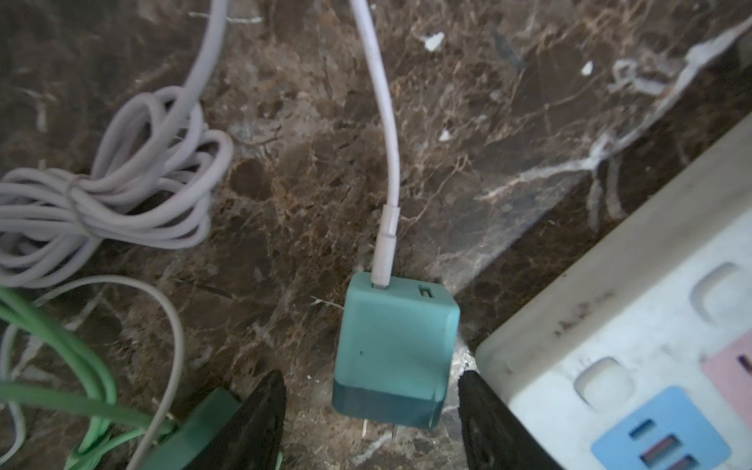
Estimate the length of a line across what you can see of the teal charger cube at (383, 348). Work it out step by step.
Physical size ~ 3.9 cm
Opposite edges: (339, 341), (451, 359)
Size in pixels = sqrt((451 - 339)**2 + (359 - 341)**2) = 113 px
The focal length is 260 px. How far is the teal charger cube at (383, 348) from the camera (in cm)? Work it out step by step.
Depth = focal length * physical size / size in pixels = 260 * 3.9 / 113 = 9.0 cm
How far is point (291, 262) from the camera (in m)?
0.113
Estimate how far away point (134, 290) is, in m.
0.118
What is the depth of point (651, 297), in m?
0.078
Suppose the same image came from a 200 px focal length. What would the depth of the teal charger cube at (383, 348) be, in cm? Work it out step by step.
Depth = focal length * physical size / size in pixels = 200 * 3.9 / 113 = 6.9 cm
